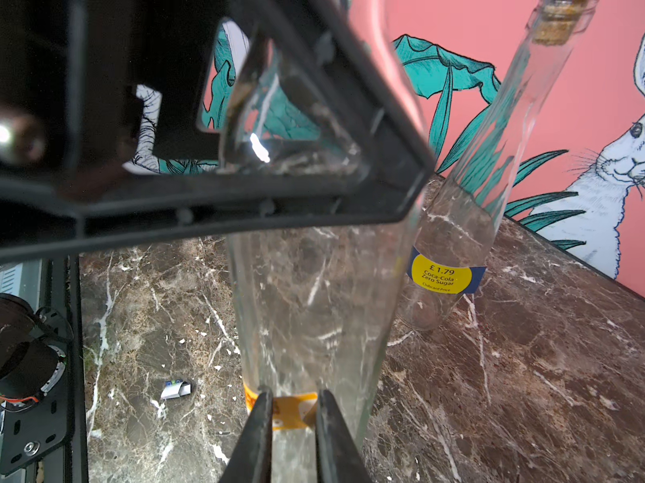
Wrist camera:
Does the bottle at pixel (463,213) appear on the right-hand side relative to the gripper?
yes
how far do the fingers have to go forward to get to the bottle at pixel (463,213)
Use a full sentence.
Moving straight along its axis, the tool tip reaches the level of the bottle at pixel (463,213) after 16.9 cm.
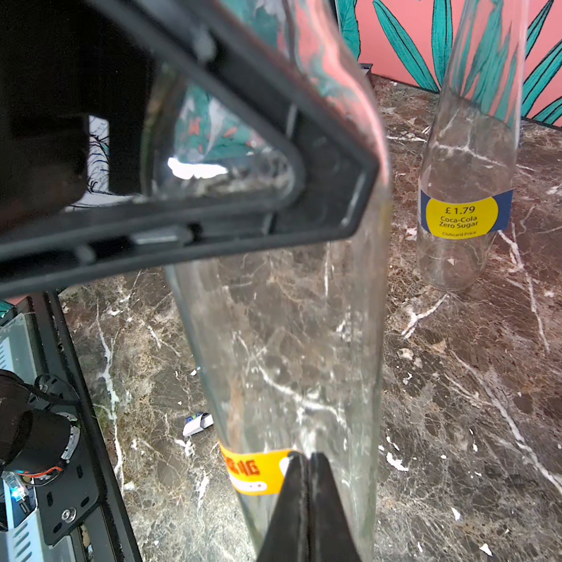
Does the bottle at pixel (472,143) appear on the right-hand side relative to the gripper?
yes
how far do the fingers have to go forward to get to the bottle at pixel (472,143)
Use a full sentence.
Moving straight along its axis, the tool tip reaches the level of the bottle at pixel (472,143) after 18.5 cm.
